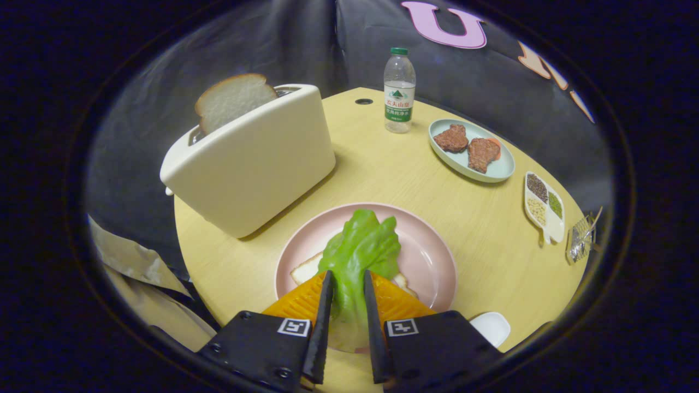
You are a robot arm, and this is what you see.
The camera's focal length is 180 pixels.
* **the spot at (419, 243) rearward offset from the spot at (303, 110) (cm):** 3
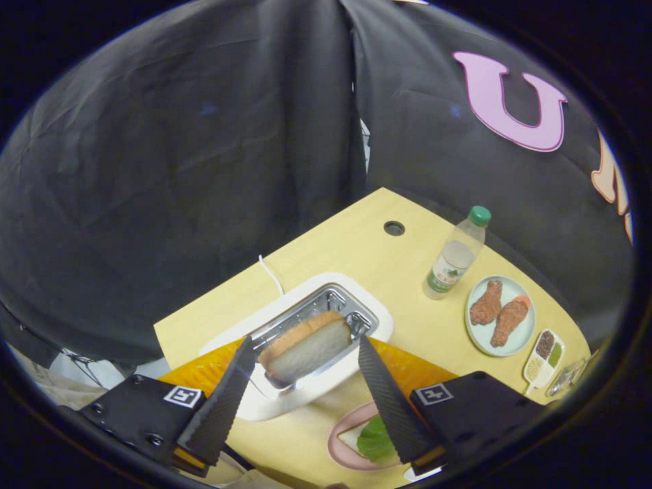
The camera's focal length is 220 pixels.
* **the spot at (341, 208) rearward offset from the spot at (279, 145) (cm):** 29
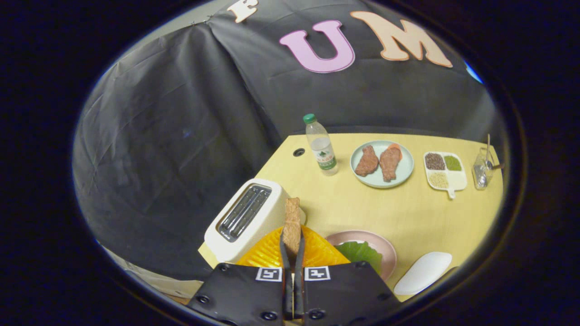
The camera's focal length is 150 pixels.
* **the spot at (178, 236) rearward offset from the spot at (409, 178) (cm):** 19
